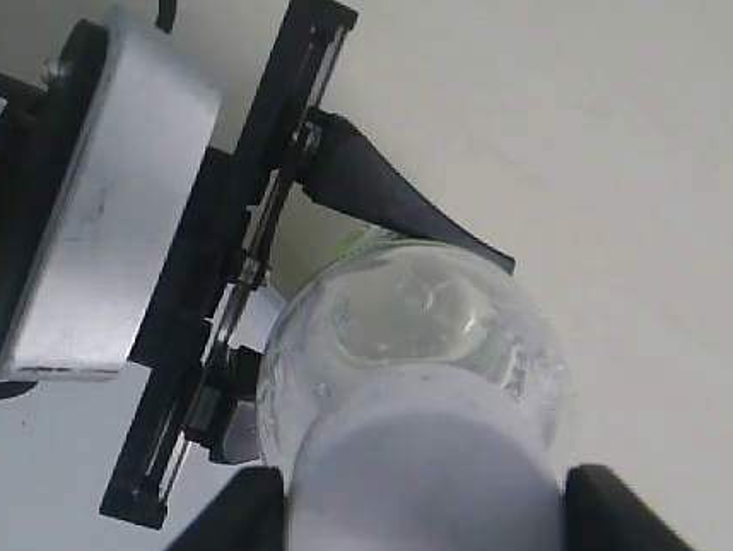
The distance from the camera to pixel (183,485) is 33.3 centimeters.
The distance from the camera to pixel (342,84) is 35.3 centimeters.
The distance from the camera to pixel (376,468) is 11.0 centimeters.
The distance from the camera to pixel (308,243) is 34.6 centimeters.
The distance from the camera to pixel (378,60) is 35.4 centimeters.
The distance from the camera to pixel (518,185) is 35.1 centimeters.
